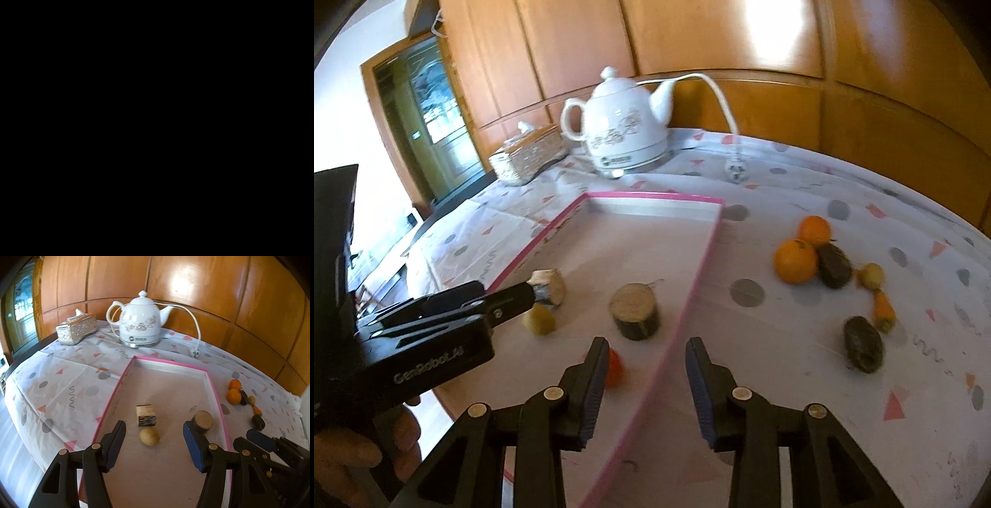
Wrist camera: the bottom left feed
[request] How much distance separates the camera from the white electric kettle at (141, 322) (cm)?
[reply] about 31.8 cm
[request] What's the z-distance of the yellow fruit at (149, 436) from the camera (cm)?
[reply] about 14.8 cm
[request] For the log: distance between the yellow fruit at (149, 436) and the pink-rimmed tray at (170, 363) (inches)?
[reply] about 7.4 in
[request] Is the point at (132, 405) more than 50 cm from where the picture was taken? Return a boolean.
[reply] false
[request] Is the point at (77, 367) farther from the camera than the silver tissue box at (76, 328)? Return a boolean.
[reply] false
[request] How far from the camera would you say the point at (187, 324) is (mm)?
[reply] about 430 mm
